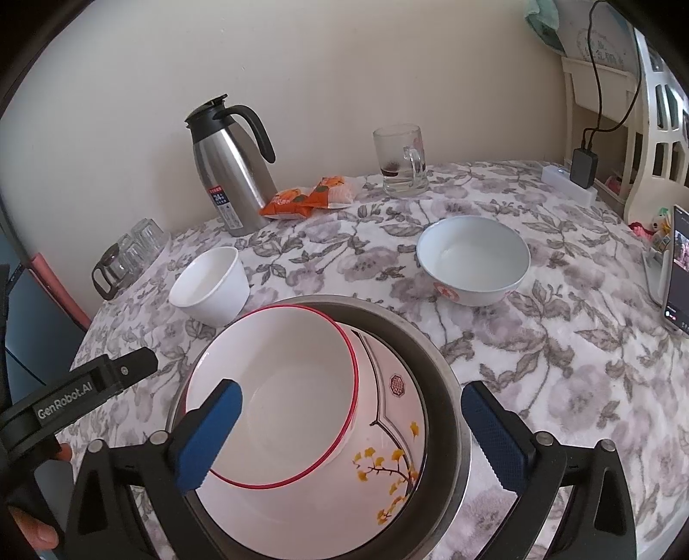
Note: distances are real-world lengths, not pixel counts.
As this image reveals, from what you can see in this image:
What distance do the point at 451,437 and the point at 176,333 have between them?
1.261 ft

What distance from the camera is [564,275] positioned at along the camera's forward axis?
0.233 metres

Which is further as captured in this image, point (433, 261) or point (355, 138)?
point (355, 138)

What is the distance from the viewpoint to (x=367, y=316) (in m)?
0.197

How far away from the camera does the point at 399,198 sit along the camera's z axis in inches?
16.26

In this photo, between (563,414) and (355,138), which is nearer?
(563,414)

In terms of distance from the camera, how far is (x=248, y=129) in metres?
0.446

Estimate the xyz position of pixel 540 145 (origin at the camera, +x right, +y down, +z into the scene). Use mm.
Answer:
(450, -374, 417)

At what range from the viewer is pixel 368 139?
0.480 meters

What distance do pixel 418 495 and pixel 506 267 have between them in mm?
220

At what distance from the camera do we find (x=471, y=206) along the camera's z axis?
13.57 inches

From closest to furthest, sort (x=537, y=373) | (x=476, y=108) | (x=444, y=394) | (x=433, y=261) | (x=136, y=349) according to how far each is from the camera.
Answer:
(x=444, y=394) → (x=537, y=373) → (x=433, y=261) → (x=136, y=349) → (x=476, y=108)

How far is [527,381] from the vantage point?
18.2 centimetres

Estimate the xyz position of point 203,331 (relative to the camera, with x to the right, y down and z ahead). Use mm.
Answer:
(-202, 38, 327)

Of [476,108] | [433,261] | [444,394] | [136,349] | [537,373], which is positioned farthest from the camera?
[476,108]

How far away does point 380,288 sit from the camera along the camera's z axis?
11.61 inches

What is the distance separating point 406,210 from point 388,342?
26.7 centimetres

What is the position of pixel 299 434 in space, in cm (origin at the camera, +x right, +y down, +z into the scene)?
(-3.5, 9.3, 17.0)

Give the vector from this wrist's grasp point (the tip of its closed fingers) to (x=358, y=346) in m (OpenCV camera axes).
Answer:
(0.005, -0.005, 0.062)

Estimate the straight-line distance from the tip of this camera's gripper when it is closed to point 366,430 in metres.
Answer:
0.062

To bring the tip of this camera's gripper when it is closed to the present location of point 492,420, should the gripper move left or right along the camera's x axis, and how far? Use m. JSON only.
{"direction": "right", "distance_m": 0.049}

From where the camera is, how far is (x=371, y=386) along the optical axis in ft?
0.591

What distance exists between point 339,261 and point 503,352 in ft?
0.745

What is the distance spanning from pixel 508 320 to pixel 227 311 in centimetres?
32.2

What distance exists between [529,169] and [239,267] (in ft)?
1.866

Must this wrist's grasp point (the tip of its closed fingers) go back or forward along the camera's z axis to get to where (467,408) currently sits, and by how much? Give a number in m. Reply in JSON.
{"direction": "back", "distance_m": 0.033}
